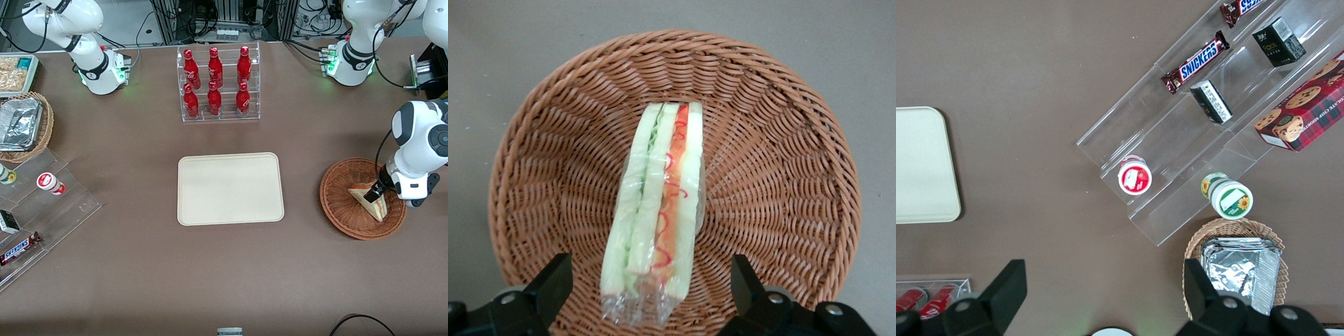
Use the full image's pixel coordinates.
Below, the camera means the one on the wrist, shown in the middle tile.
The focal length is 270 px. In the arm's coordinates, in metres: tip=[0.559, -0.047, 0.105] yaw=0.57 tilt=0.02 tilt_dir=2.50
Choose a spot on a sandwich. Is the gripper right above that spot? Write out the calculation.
Sandwich: at (658, 210)
Going straight down, the gripper lands at: (653, 258)
Gap right in the picture ≈ 0.004 m
Gap up in the picture ≈ 0.030 m
Picture right, in the arm's axes = (cos(yaw), sin(yaw)) = (cos(0.57), sin(0.57)) = (0.842, 0.540)
Picture up, in the arm's axes = (-sin(yaw), cos(yaw)) = (-0.540, 0.842)
Move = gap right * picture right + gap up * picture up = 0.004 * (0.842, 0.540) + 0.030 * (-0.540, 0.842) = (-0.013, 0.027) m
Target = tip + move = (0.559, -0.047) + (-0.013, 0.027) = (0.546, -0.020) m
Length of the move = sqrt((-0.013)^2 + 0.027^2) = 0.030 m
Lined up (within 0.02 m)? 0.030 >= 0.02, so no
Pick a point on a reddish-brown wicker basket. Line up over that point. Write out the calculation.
Reddish-brown wicker basket: at (783, 175)
Going straight down, the gripper lands at: (653, 258)
Gap right in the picture ≈ 0.113 m
Gap up in the picture ≈ 0.035 m
Picture right, in the arm's axes = (cos(yaw), sin(yaw)) = (cos(0.57), sin(0.57)) = (0.842, 0.540)
Picture up, in the arm's axes = (-sin(yaw), cos(yaw)) = (-0.540, 0.842)
Move = gap right * picture right + gap up * picture up = 0.113 * (0.842, 0.540) + 0.035 * (-0.540, 0.842) = (0.076, 0.090) m
Target = tip + move = (0.559, -0.047) + (0.076, 0.090) = (0.635, 0.043) m
Length of the move = sqrt(0.076^2 + 0.090^2) = 0.118 m
Lined up to begin with (within 0.02 m)? 0.118 >= 0.02, so no
